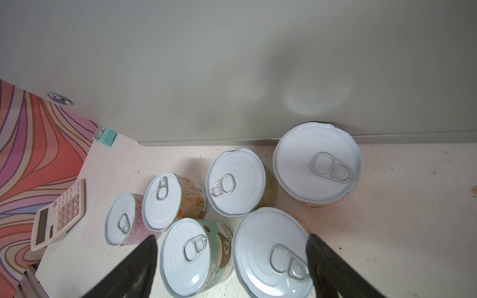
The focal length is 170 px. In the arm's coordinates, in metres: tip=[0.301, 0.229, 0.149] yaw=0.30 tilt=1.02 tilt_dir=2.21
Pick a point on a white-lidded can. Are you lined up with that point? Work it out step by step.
White-lidded can: at (317, 155)
Where the gripper would land, going straight down: (266, 240)
Gap right in the image ≈ 0.057 m
Gap up in the image ≈ 0.067 m
Image right, in the arm's axes = (cos(yaw), sin(yaw)) = (cos(0.30), sin(0.30)) = (0.955, 0.296)
Image up, in the arm's axes = (-sin(yaw), cos(yaw)) = (-0.296, 0.955)
Move = gap right × image right + gap up × image up = 0.057 × (0.955, 0.296) + 0.067 × (-0.296, 0.955) = (0.035, 0.081) m
Target = tip + move = (0.301, 0.229) + (0.035, 0.081) = (0.336, 0.310) m
Distance to move = √(0.035² + 0.081²) = 0.088 m
Lined up (within 0.02 m)? 0.088 ≥ 0.02, so no
